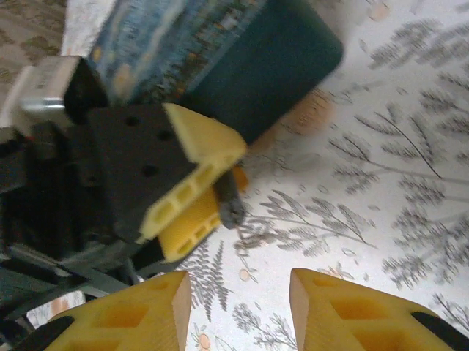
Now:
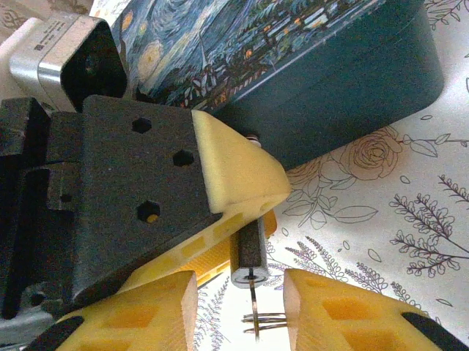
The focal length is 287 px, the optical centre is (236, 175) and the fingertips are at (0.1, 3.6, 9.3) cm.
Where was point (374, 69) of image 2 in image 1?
[279, 47]
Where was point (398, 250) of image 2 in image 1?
[338, 179]
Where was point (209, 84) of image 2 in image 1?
[170, 84]
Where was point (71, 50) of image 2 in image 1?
[65, 83]
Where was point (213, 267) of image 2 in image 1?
[206, 218]
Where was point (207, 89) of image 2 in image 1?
[170, 88]
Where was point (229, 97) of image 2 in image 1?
[187, 89]
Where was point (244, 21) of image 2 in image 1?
[185, 34]
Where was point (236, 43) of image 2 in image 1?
[183, 50]
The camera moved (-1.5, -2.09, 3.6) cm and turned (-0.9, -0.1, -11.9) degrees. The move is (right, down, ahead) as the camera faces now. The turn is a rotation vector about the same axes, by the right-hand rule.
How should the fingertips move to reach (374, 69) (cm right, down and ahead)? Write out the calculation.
In image 1: (279, 47)
Lens distortion: small
Corrected for the turn = (279, 47) rotated by (0.9, 0.1, 11.9) degrees = (306, 53)
Disparity in x = 306 - 374 = -68 px
Pixels from centre = 306 - 236 = 70 px
Depth = (focal length * move right - pixels from centre * move ahead) / disparity = (287 * (-1.5) - 70 * 3.6) / (-68) = (-430.5 - 252) / (-68) = -682.5 / (-68) = 10.0 cm
Right of the camera = (x - centre x) * depth / focal length = (374 - 236) * 10.0 / 287 = 4.8 cm
Down from the camera = (y - centre y) * depth / focal length = (69 - 175) * 10.0 / 287 = -3.7 cm
Offset = (right, down, depth) - fingertips = (4.8, -3.7, 10.0) - (0.1, 3.6, 9.3) = (4.7, -7.3, 0.7) cm
If I closed now, would that point be between the fingertips? no
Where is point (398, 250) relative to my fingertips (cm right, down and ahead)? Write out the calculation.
In image 1: (338, 179)
Lens distortion: small
Corrected for the turn = (338, 179) rotated by (0.9, 0.1, 11.9) degrees = (336, 196)
Disparity in x = 336 - 398 = -62 px
Pixels from centre = 336 - 236 = 100 px
Depth = (focal length * move right - pixels from centre * move ahead) / disparity = (287 * (-1.5) - 100 * 3.6) / (-62) = (-430.5 - 360) / (-62) = -790.5 / (-62) = 12.8 cm
Right of the camera: about 7.4 cm
Down from the camera: about 3.4 cm
Offset = (right, down, depth) - fingertips = (7.4, 3.4, 12.8) - (0.1, 3.6, 9.3) = (7.3, -0.2, 3.5) cm
If I closed now, would that point be between the fingertips? no
